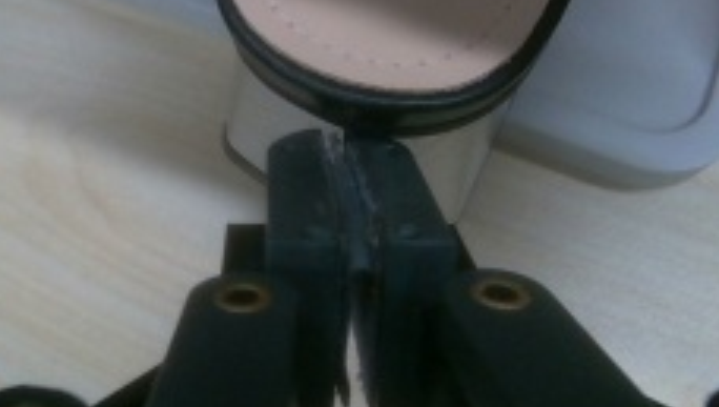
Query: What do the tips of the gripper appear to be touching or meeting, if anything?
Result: The black rim of a round object
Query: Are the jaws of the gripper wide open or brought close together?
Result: The jaws are brought close together, with only a narrow gap between them.
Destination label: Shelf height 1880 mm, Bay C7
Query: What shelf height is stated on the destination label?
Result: The stated shelf height is 1880 mm.
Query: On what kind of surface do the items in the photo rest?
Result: They rest on a pale surface with a wood-grain appearance.
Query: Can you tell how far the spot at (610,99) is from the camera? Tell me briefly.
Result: It's about 16.5 centimetres away.
